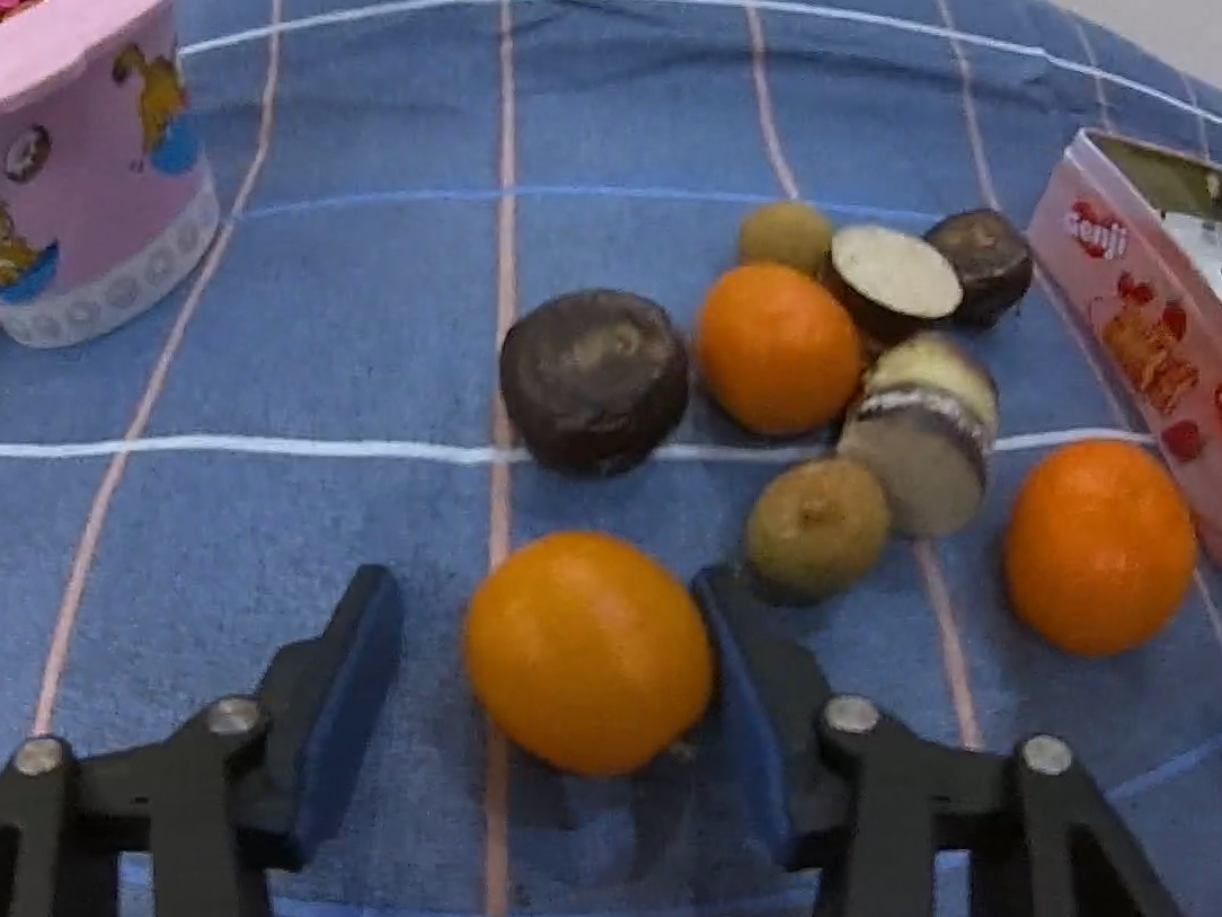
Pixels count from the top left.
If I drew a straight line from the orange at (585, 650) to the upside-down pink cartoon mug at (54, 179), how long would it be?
approximately 15.9 centimeters
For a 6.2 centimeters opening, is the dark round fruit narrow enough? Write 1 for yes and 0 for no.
1
